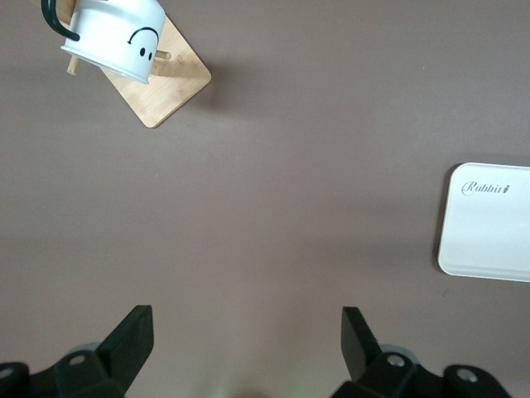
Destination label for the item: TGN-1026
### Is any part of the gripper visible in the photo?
Yes, at the bottom edge.

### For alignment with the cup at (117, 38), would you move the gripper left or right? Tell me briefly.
Left.

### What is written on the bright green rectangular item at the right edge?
The item is white, not green; it reads "Rabbit".

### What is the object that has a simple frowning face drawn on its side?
It is a mug.

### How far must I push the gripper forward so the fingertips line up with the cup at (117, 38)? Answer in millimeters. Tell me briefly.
The cup at (117, 38): 189 mm.

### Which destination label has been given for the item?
The destination label given is TGN-1026.

